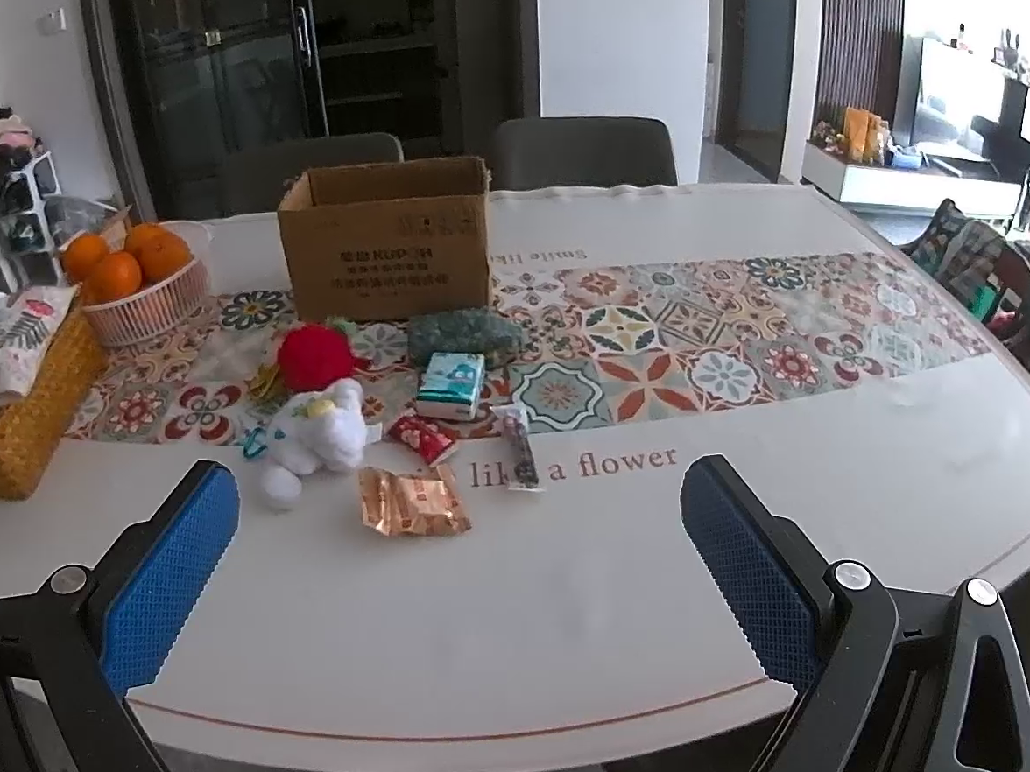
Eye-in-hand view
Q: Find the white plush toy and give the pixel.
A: (x=314, y=438)
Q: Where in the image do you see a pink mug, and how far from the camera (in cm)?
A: I can't tell, because I don't see any pink mug.
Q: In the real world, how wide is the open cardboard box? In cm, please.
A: 22.9 centimeters
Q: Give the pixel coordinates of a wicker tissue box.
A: (x=14, y=395)
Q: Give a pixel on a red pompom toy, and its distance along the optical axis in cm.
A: (x=314, y=356), 50.9 centimeters
